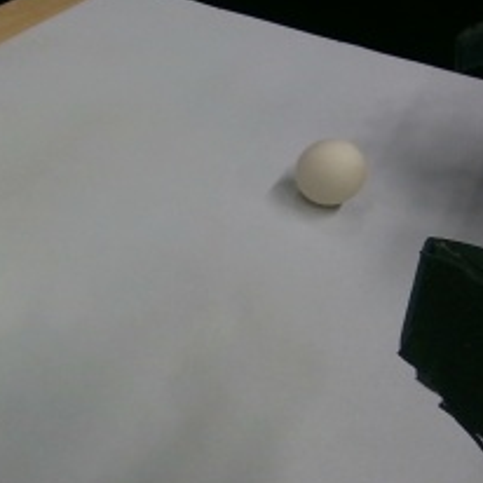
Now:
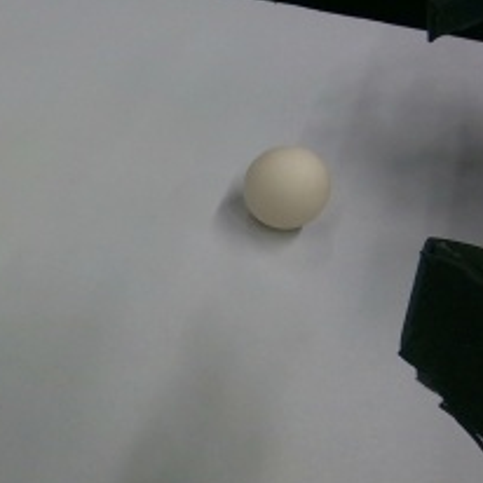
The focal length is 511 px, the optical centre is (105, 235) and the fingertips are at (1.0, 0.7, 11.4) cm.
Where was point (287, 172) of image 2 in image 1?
[332, 158]
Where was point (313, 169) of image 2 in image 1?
[354, 159]
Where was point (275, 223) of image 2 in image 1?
[319, 200]
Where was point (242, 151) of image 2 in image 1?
[297, 145]
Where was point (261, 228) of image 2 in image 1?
[307, 204]
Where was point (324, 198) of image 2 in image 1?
[361, 181]
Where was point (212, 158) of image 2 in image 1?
[271, 151]
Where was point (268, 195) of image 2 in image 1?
[315, 176]
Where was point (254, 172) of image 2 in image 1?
[305, 158]
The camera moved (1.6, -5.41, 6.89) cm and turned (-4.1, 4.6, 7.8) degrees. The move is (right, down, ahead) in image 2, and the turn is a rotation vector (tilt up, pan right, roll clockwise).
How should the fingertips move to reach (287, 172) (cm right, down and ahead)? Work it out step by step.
Same point in image 1: (332, 158)
Lens distortion: small
Without the rotation = (332, 158) rotated by (4.1, -4.6, -7.8) degrees = (273, 96)
Shift in y = 96 − 172 = -76 px
Pixels from centre = 96 − 235 = -139 px
Depth = (focal length × move down − pixels from centre × move ahead) ÷ shift = (511 × (-5.41) − (-139) × 6.89) ÷ (-76) = (-2764.51 − (-957.71)) ÷ (-76) = -1806.8 ÷ (-76) = 23.8 cm
Right of the camera = (x − centre x) × depth ÷ focal length = (287 − 105) × 23.8 ÷ 511 = 8.5 cm
Down from the camera = (y − centre y) × depth ÷ focal length = (172 − 235) × 23.8 ÷ 511 = -2.9 cm
Offset = (right, down, depth) − fingertips = (8.5, -2.9, 23.8) − (1.0, 0.7, 11.4) = (7.5, -3.6, 12.4) cm
Would the fingertips close on that exact spot? no
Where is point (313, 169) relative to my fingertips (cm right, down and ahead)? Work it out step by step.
Same point in image 1: (354, 159)
Lens distortion: small
Without the rotation = (354, 159) rotated by (4.1, -4.6, -7.8) degrees = (294, 95)
Shift in y = 95 − 169 = -74 px
Pixels from centre = 95 − 235 = -140 px
Depth = (focal length × move down − pixels from centre × move ahead) ÷ shift = (511 × (-5.41) − (-140) × 6.89) ÷ (-74) = (-2764.51 − (-964.6)) ÷ (-74) = -1799.91 ÷ (-74) = 24.3 cm
Right of the camera = (x − centre x) × depth ÷ focal length = (313 − 105) × 24.3 ÷ 511 = 9.9 cm
Down from the camera = (y − centre y) × depth ÷ focal length = (169 − 235) × 24.3 ÷ 511 = -3.1 cm
Offset = (right, down, depth) − fingertips = (9.9, -3.1, 24.3) − (1.0, 0.7, 11.4) = (8.9, -3.8, 12.9) cm
Would the fingertips close on that exact spot? no
